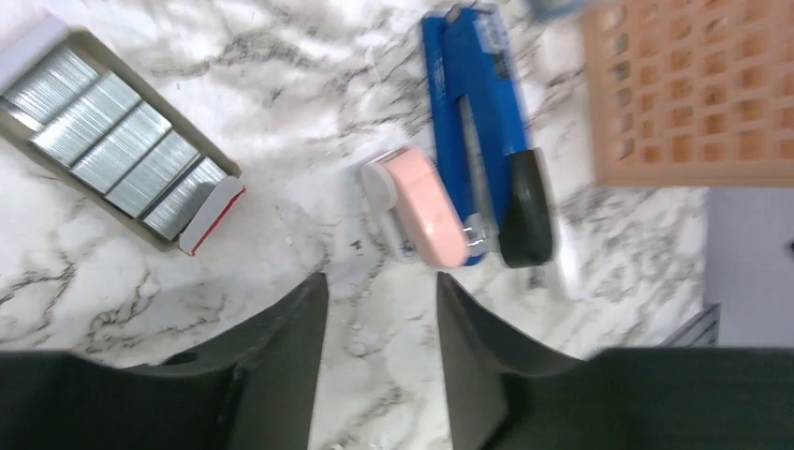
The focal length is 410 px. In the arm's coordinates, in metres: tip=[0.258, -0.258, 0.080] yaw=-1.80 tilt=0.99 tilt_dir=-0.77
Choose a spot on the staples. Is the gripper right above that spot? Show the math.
Staples: at (113, 150)
Going straight down, the gripper lands at: (303, 260)
Gap right in the image ≈ -0.076 m
Gap up in the image ≈ 0.048 m
Image right, in the arm's axes = (cos(yaw), sin(yaw)) = (cos(-1.80), sin(-1.80)) = (-0.227, -0.974)
Image up, in the arm's axes = (-sin(yaw), cos(yaw)) = (0.974, -0.227)
Move = gap right · image right + gap up · image up = -0.076 · (-0.227, -0.974) + 0.048 · (0.974, -0.227) = (0.064, 0.063) m
New position = tip + move = (0.258, -0.258) + (0.064, 0.063) = (0.322, -0.195) m
Distance to move = √(0.064² + 0.063²) = 0.090 m
Lined up (within 0.02 m)? 0.090 ≥ 0.02, so no
